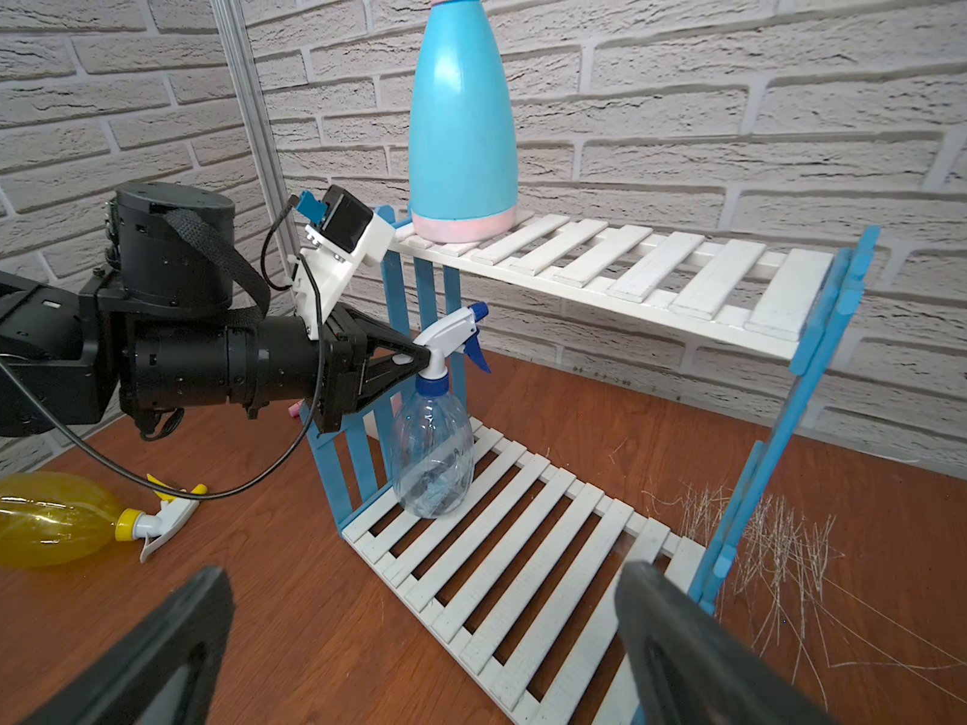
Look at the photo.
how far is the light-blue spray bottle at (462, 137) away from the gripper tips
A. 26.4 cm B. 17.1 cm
A. 26.4 cm
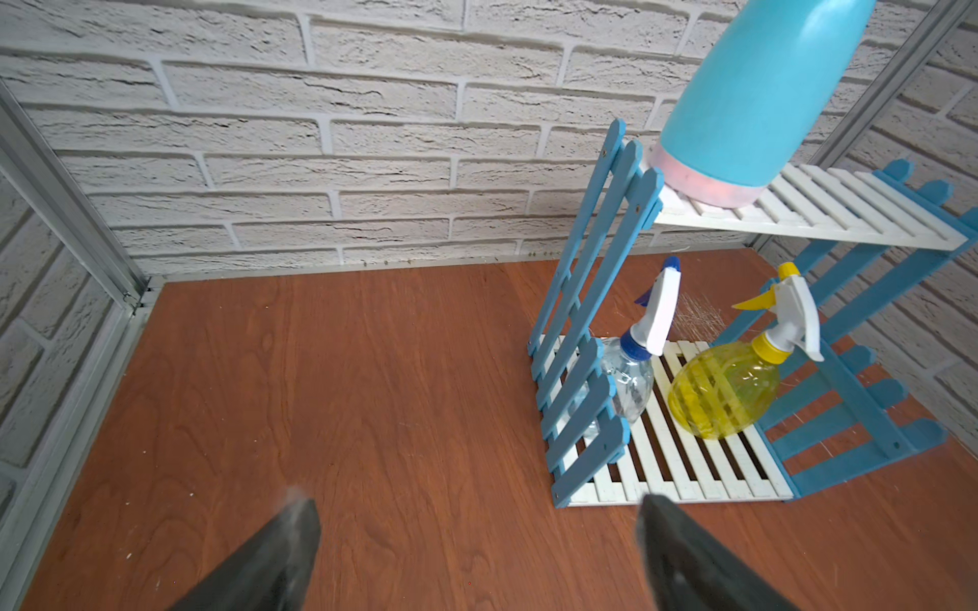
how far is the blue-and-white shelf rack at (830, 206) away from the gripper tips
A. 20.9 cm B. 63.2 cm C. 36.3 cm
C. 36.3 cm
